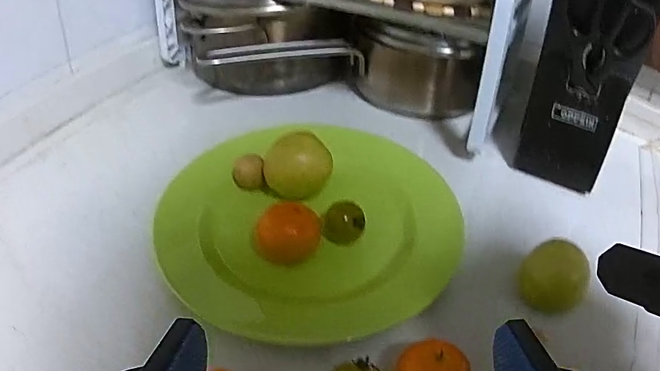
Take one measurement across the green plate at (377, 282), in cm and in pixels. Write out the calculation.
Real span: about 21.3 cm
Edge pixels: (153, 235), (463, 235)
Apparent span = 463 - 153 = 310 px
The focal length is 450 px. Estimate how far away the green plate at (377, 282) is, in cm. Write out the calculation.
Depth = focal length * real span / apparent span = 450 * 21.3 / 310 = 30.9 cm
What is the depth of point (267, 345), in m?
0.251
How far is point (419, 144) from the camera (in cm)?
42.3
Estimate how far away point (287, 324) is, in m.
0.248
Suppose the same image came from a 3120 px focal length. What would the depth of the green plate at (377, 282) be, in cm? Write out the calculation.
Depth = focal length * real span / apparent span = 3120 * 21.3 / 310 = 214.4 cm
